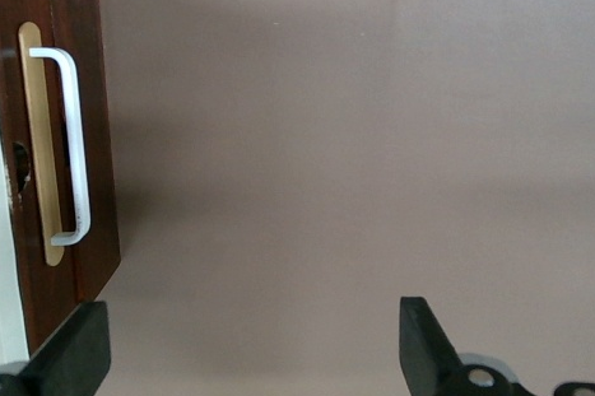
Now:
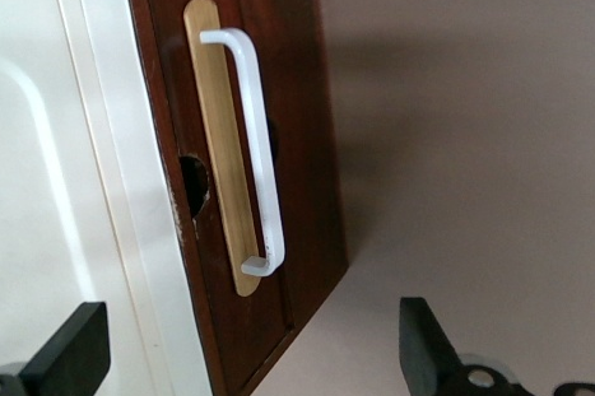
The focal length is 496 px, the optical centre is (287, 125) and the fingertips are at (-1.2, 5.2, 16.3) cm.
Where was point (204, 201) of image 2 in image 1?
[26, 182]
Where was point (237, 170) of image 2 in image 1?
[49, 161]
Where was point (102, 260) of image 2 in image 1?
out of view
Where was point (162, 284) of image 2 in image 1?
out of view
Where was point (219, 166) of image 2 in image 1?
[38, 155]
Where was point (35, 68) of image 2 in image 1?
out of view
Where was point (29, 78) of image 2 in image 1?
out of view
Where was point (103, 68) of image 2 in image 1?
out of view
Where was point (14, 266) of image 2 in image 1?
out of view
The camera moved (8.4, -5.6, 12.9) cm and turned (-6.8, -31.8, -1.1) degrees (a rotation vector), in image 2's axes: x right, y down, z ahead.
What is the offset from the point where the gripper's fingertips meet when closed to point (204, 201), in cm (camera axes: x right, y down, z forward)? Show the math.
Match in image 1: (26, 182)
Lens distortion: small
With the camera's turn undone = (26, 182) rotated by (6.8, 31.8, 1.1) degrees = (323, 116)
Parallax in x = 323 - 204 = 119 px
Pixels from centre = 323 - 287 = 36 px
Depth = (focal length * move right - pixels from centre * move ahead) / parallax = (496 * 8.4 - 36 * 12.9) / 119 = (4166.4 - 464.4) / 119 = 3702 / 119 = 31.1 cm
Right of the camera = (x - centre x) * depth / focal length = (204 - 287) * 31.1 / 496 = -5.2 cm
Down from the camera = (y - centre y) * depth / focal length = (201 - 125) * 31.1 / 496 = 4.8 cm
From the fingertips = (right, down, depth) - fingertips = (-5.2, 4.8, 31.1) - (-1.2, 5.2, 16.3) = (-4.0, -0.4, 14.8) cm
Is that point where the fingertips would close? no
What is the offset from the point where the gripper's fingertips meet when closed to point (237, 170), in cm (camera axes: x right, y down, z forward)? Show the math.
Match in image 1: (49, 161)
Lens distortion: small
With the camera's turn undone = (49, 161) rotated by (6.8, 31.8, 1.1) degrees = (341, 98)
Parallax in x = 341 - 237 = 104 px
Pixels from centre = 341 - 287 = 54 px
Depth = (focal length * move right - pixels from centre * move ahead) / parallax = (496 * 8.4 - 54 * 12.9) / 104 = (4166.4 - 696.6) / 104 = 3469.8 / 104 = 33.4 cm
Right of the camera = (x - centre x) * depth / focal length = (237 - 287) * 33.4 / 496 = -3.4 cm
Down from the camera = (y - centre y) * depth / focal length = (170 - 125) * 33.4 / 496 = 3.0 cm
From the fingertips = (right, down, depth) - fingertips = (-3.4, 3.0, 33.4) - (-1.2, 5.2, 16.3) = (-2.2, -2.2, 17.1) cm
Is that point where the fingertips would close? no
